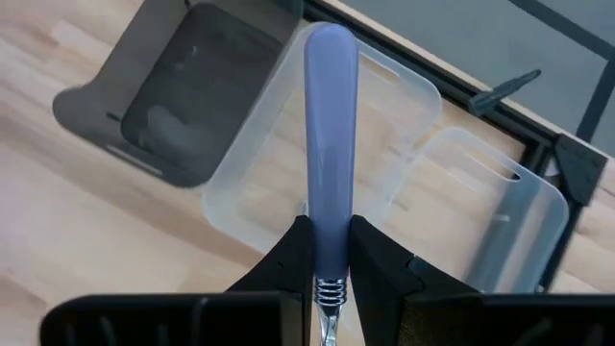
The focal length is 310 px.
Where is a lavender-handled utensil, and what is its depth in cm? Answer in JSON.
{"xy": [331, 144], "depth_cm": 9.6}
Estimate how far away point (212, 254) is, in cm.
31.7
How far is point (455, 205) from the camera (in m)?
0.340
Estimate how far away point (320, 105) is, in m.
0.094
